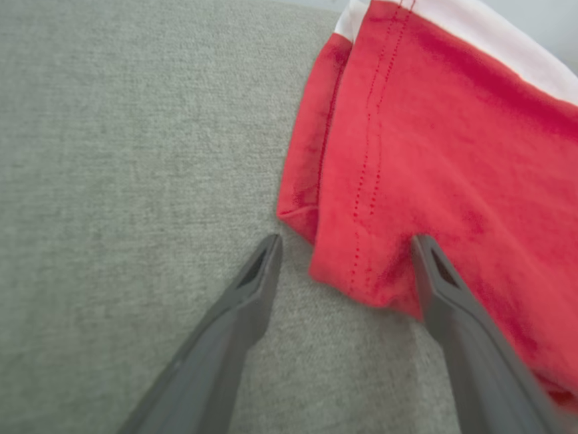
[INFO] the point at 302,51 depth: 0.143m
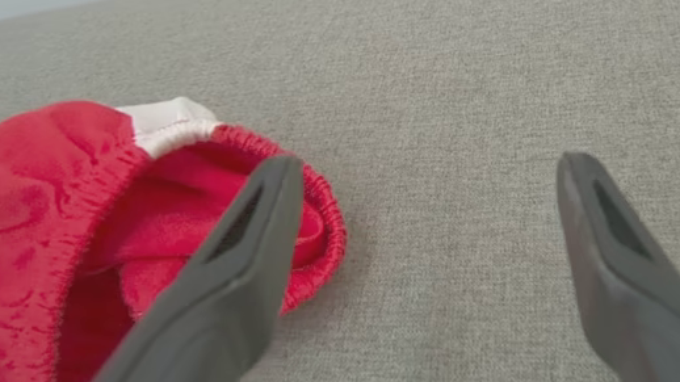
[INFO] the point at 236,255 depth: 0.088m
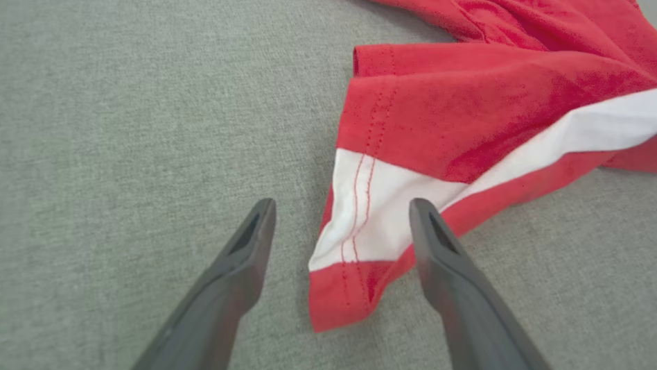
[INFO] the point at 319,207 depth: 0.136m
